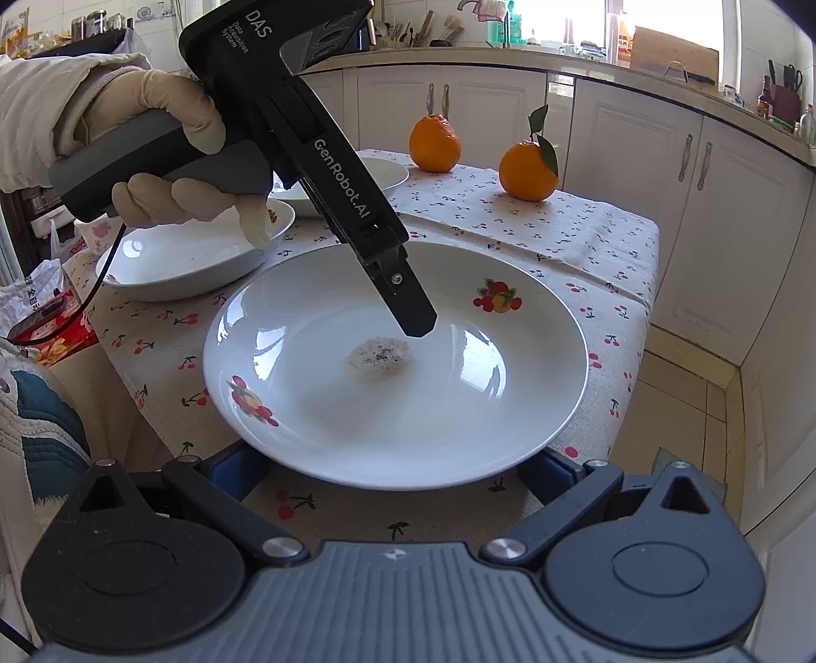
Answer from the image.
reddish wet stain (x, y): Not in view.
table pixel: (602, 230)
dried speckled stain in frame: Yes.
